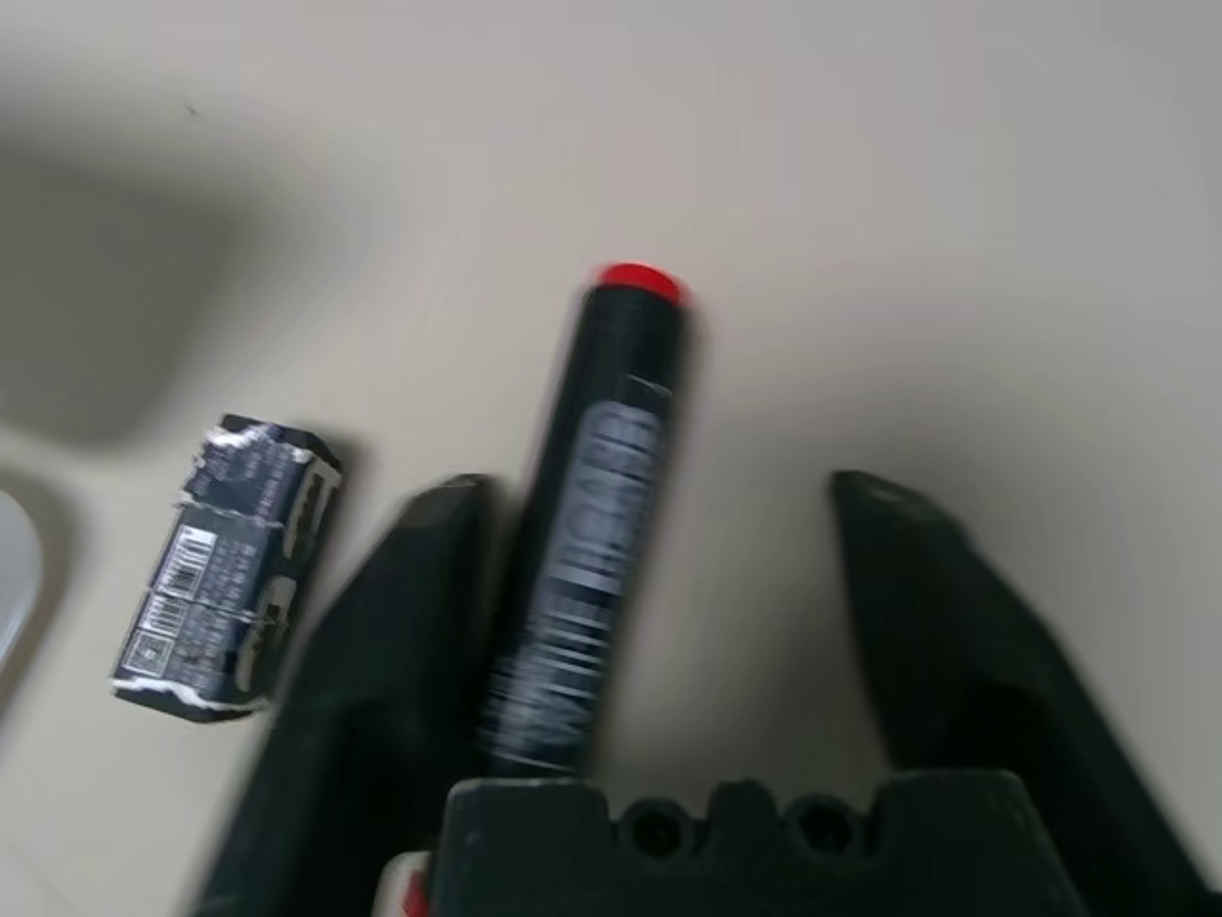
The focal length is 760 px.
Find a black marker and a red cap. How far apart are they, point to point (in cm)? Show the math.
Black marker: at (575, 554), depth ≈ 10.5 cm
Red cap: at (646, 277), depth ≈ 12.2 cm
Difference in the image plane ≈ 4.4 cm
Depth difference = 12.2 - 10.5 = 1.7 cm
Total distance = √(difference in the image plane² + depth difference²) = √(4.4² + 1.7²) = 4.7 cm
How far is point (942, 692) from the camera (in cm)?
8.1
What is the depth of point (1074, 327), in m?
0.123
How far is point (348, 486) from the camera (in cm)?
12.0
